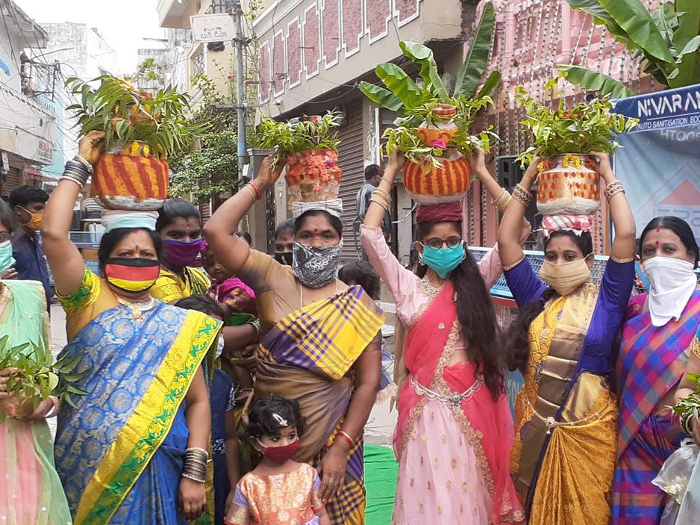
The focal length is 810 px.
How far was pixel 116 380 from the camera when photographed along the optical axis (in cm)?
310

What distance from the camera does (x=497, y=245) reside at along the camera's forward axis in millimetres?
3890

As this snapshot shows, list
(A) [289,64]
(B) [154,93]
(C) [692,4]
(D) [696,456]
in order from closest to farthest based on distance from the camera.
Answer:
(D) [696,456] → (B) [154,93] → (C) [692,4] → (A) [289,64]

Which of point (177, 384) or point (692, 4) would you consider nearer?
point (177, 384)

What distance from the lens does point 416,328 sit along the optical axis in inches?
149

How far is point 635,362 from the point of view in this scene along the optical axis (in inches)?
134

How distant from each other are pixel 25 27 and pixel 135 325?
25.8 meters

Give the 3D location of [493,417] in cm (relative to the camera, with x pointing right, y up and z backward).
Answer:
(67, -72, -375)

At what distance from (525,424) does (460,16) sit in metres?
10.7

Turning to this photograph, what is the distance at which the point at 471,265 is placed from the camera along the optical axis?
3.80 m

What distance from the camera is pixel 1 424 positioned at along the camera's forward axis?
9.53 ft

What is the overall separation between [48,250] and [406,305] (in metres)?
1.63

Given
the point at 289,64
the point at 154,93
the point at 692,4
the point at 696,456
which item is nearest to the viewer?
the point at 696,456

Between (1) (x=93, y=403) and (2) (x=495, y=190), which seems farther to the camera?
(2) (x=495, y=190)

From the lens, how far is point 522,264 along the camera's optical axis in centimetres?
384

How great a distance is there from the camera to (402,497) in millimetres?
3710

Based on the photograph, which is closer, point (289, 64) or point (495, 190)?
point (495, 190)

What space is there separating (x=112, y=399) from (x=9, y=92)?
2271cm

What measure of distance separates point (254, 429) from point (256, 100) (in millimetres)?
20870

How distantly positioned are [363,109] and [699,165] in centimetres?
946

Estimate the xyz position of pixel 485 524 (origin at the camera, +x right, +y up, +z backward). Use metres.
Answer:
(0.61, -1.19, -3.63)

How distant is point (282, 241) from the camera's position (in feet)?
16.1

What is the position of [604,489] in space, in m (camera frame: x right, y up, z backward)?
(1.08, -0.96, -3.39)
